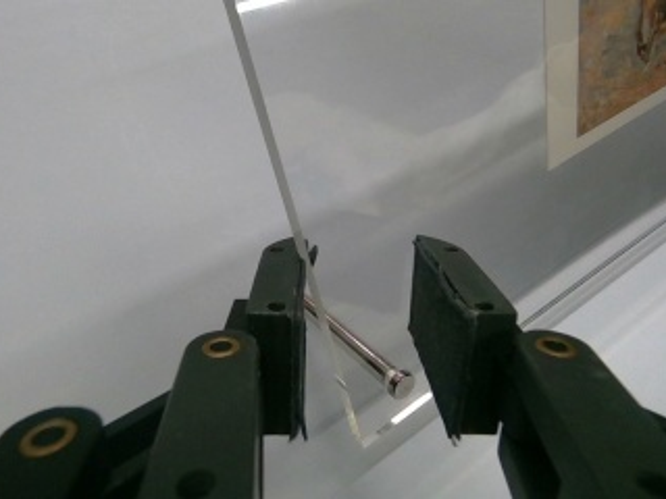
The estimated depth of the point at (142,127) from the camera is 21.1cm.
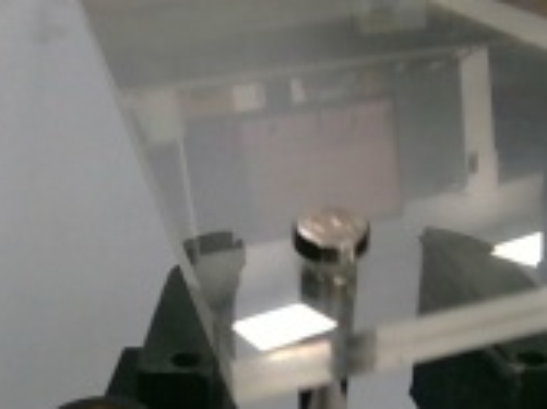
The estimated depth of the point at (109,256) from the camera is 16.7cm.
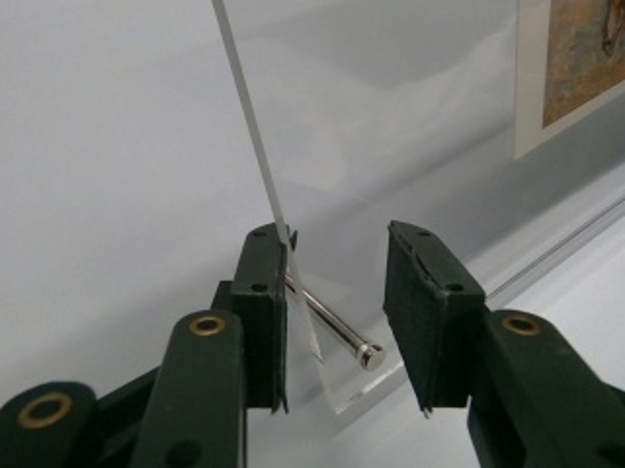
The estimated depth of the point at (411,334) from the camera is 9.2cm.
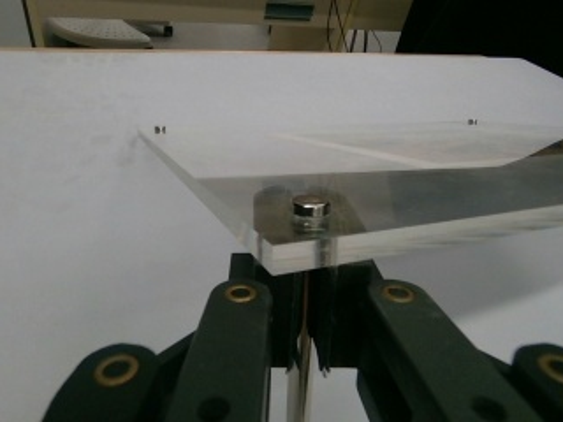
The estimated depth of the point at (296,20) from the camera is 148.9cm.
